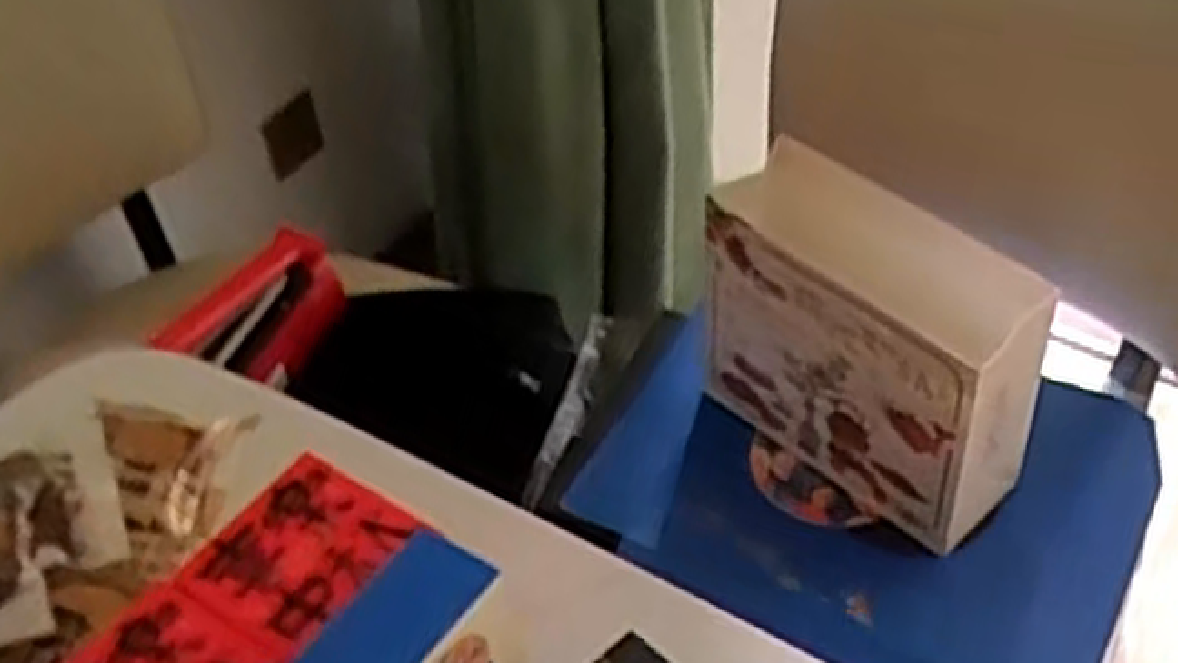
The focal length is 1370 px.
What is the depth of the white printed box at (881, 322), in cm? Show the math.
Opposite edges: (706, 234), (1032, 422)
Actual size ≈ 30.5 cm
Size in the image = sqrt((1032 - 706)^2 + (422 - 234)^2) = 376 px
Depth = focal length * actual size / size in the image = 1370 * 30.5 / 376 = 111.1 cm
